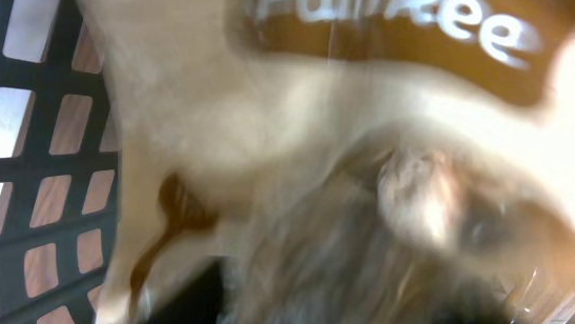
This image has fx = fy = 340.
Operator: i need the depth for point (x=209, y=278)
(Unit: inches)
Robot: 3.2 inches
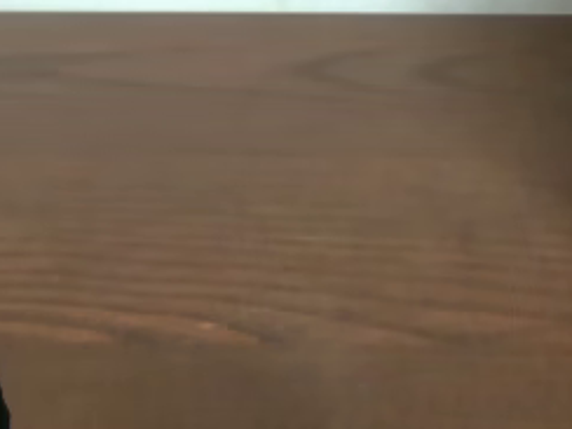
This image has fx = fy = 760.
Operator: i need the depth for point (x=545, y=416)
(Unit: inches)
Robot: 11.7 inches
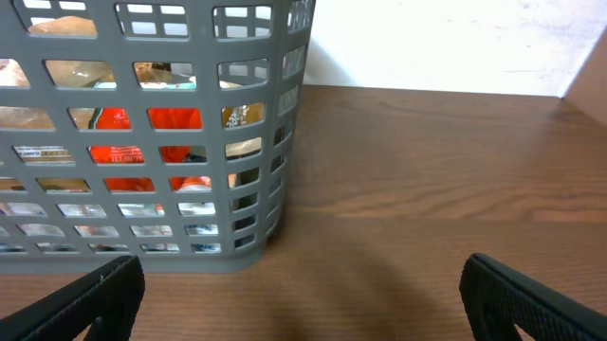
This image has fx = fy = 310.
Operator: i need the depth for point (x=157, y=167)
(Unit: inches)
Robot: 6.6 inches
